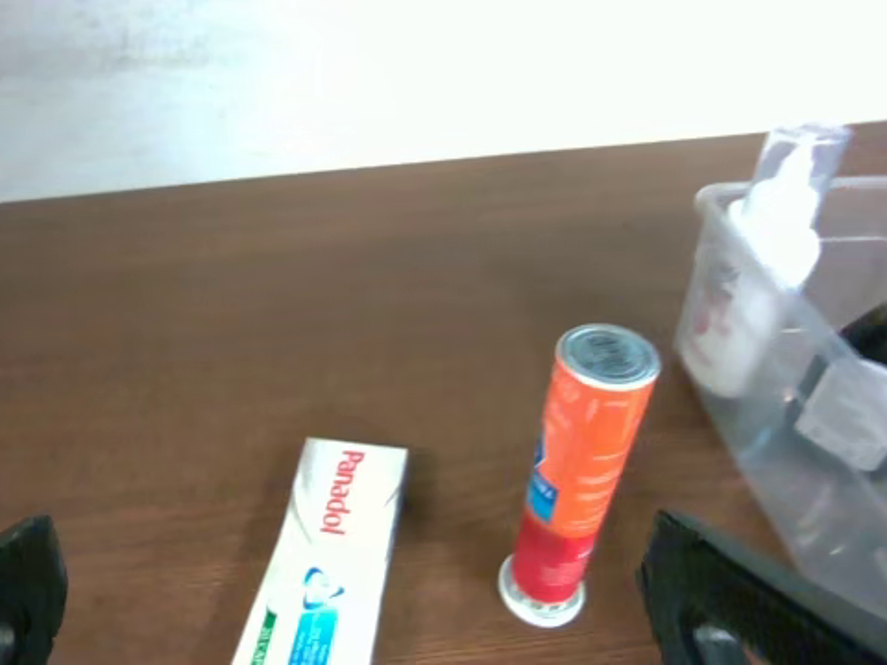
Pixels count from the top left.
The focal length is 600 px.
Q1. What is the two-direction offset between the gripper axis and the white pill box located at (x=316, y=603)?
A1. 0.6 in to the left, then 4.8 in down.

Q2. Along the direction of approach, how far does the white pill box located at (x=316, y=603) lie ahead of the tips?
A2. 3.5 in.

